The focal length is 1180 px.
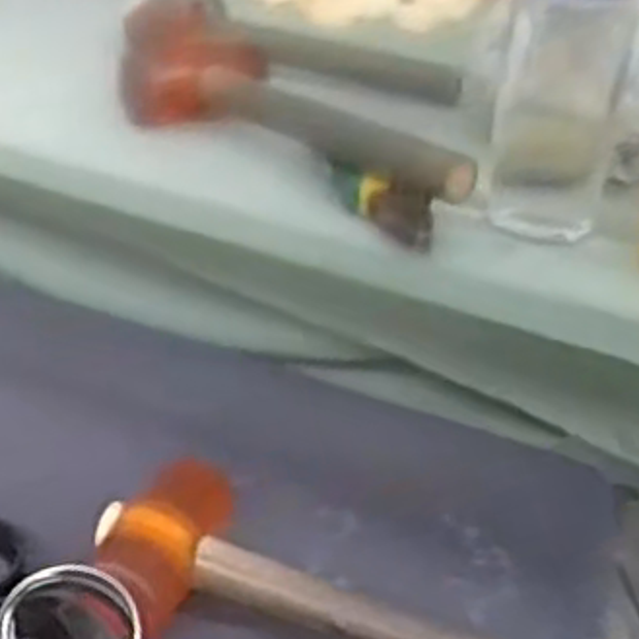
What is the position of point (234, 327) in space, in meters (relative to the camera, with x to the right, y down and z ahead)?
(-0.072, 0.006, 0.989)

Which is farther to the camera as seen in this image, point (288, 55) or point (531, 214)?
point (288, 55)

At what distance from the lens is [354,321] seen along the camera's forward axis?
0.914m

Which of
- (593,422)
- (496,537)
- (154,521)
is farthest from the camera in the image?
(593,422)

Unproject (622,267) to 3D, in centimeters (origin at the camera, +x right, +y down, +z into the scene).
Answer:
(16.8, -3.0, 67.1)

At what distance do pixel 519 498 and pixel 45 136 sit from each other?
0.609 metres

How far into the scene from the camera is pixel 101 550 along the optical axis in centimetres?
64.2

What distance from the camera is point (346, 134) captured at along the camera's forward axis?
28.10 inches

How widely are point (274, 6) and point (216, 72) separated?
0.408 m

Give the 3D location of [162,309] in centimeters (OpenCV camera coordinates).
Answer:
(-13.6, -0.8, 101.0)

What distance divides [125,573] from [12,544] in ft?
0.337

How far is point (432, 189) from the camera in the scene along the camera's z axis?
26.00 inches

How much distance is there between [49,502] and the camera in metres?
0.748

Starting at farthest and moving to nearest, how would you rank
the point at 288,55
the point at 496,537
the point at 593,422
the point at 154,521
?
the point at 288,55 → the point at 593,422 → the point at 496,537 → the point at 154,521

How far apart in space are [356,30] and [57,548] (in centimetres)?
60.2

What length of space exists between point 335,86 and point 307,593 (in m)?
0.465

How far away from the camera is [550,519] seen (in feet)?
2.467

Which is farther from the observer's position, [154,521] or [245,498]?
[245,498]

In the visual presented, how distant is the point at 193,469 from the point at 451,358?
0.239 meters

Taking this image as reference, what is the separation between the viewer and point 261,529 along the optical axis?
0.753 meters

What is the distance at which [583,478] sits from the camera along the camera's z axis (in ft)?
2.617

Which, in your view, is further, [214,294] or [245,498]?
[214,294]

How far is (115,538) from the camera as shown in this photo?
64.5 cm
